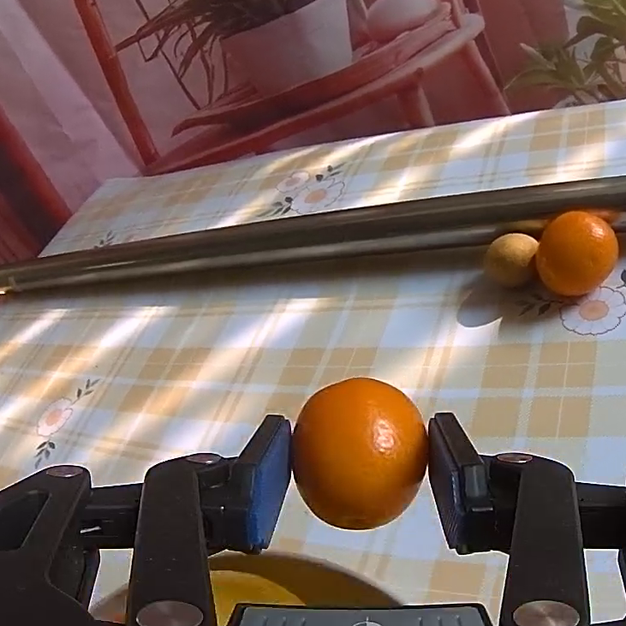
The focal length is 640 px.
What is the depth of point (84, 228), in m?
0.565
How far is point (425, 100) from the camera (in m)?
0.711
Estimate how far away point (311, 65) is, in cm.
65.5
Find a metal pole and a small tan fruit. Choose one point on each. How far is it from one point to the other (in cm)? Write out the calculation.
Metal pole: at (474, 215), depth ≈ 31.0 cm
Small tan fruit: at (512, 259), depth ≈ 28.4 cm
Gap across the image ≈ 2.6 cm
Depth gap = 31.0 − 28.4 = 2.6 cm
Straight-line distance = √(gap across the image² + depth gap²) = √(2.6² + 2.6²) = 3.7 cm
